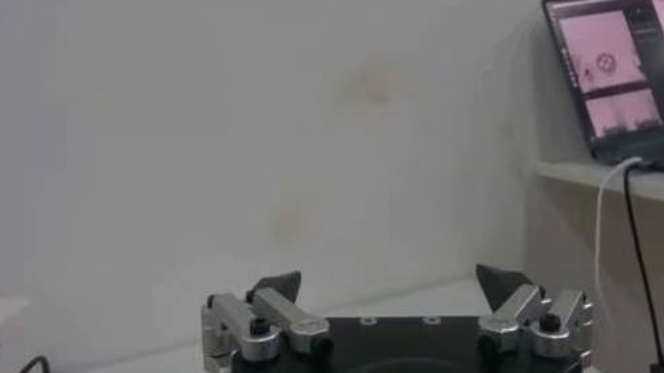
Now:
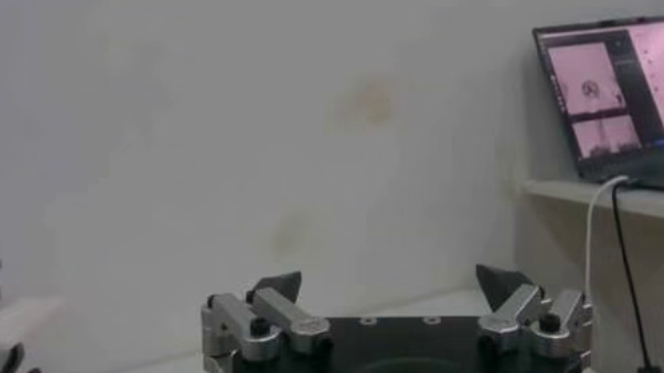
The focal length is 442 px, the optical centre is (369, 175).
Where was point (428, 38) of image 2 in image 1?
[427, 13]
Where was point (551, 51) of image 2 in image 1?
[562, 22]
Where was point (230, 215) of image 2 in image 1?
[223, 205]
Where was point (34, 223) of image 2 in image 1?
[28, 216]
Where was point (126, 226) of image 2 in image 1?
[119, 217]
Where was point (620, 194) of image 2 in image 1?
[633, 178]
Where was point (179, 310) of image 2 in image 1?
[176, 300]
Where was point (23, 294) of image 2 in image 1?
[22, 286]
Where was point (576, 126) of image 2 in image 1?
[590, 103]
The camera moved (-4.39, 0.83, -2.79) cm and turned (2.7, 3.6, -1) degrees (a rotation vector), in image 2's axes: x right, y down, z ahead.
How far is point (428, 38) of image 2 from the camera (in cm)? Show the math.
Match in image 1: (427, 13)
Lens distortion: small
With the camera's turn undone = (427, 13) rotated by (-2.7, -3.6, 1) degrees = (401, 38)
Disparity in x = 401 − 428 = -27 px
Pixels from centre = 401 − 369 = 32 px
Depth = (focal length × move right − pixels from centre × move ahead) / disparity = (442 × (-4.39) − 32 × (-2.79)) / (-27) = (-1940.38 − (-89.28)) / (-27) = -1851.1 / (-27) = 68.6 cm
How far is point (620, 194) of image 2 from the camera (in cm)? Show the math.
Match in image 1: (633, 178)
Lens distortion: small
With the camera's turn undone = (633, 178) rotated by (-2.7, -3.6, 1) degrees = (597, 203)
Disparity in x = 597 − 620 = -23 px
Pixels from centre = 597 − 369 = 228 px
Depth = (focal length × move right − pixels from centre × move ahead) / disparity = (442 × (-4.39) − 228 × (-2.79)) / (-23) = (-1940.38 − (-636.12)) / (-23) = -1304.26 / (-23) = 56.7 cm
